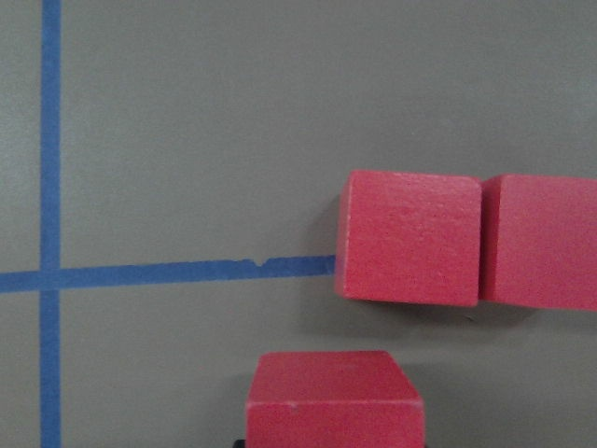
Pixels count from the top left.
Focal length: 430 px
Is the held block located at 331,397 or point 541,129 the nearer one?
the held block located at 331,397
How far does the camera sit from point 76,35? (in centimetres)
Roughly 22.3 centimetres.
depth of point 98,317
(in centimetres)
21.2 centimetres, roughly.
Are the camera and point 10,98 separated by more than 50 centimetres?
nope
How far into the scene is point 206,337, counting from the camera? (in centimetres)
Point 206,337 sits about 21.1 centimetres away.
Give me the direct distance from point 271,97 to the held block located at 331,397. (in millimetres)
~149 millimetres
